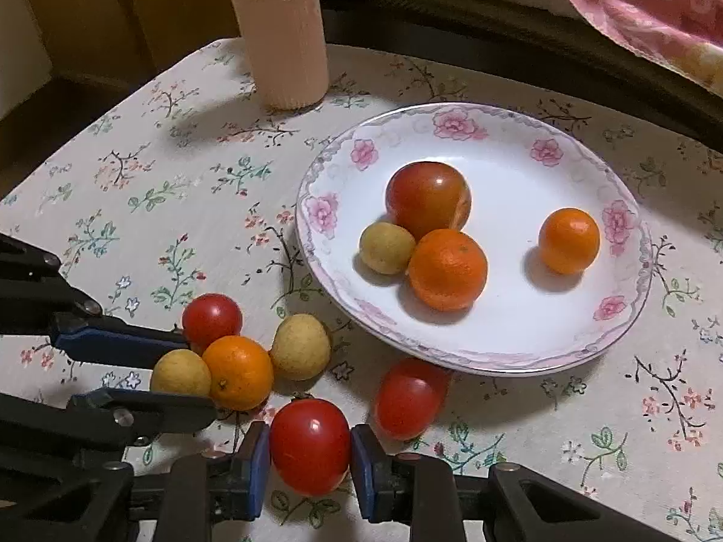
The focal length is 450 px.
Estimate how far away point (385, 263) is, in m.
0.20
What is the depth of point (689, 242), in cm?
20.3
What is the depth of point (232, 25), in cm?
65.2
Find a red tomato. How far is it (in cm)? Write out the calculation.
Pixel: (309, 445)
Edge pixels: (310, 397), (310, 496)
Apparent span = 496 - 397 = 99 px
Physical span ≈ 3.3 cm
Depth = focal length × physical span / apparent span = 450 × 3.3 / 99 = 15.0 cm
